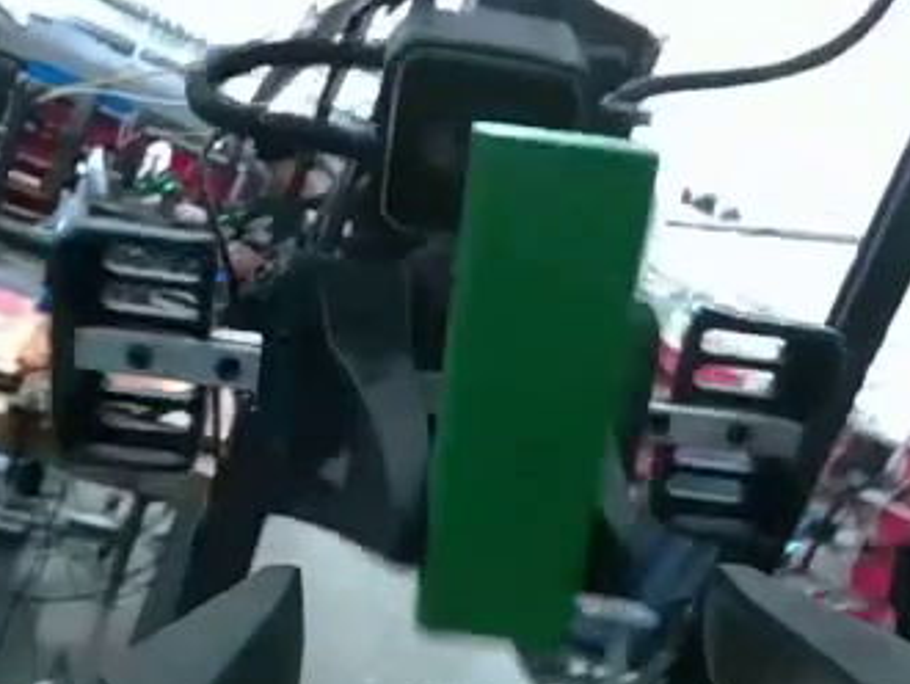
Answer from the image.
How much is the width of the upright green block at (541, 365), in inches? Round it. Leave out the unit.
1
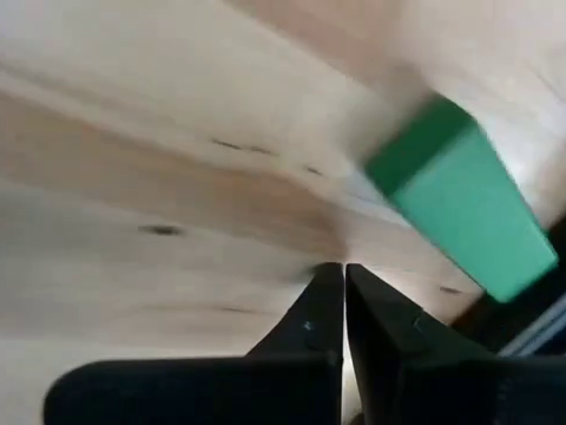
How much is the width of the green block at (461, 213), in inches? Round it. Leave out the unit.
1
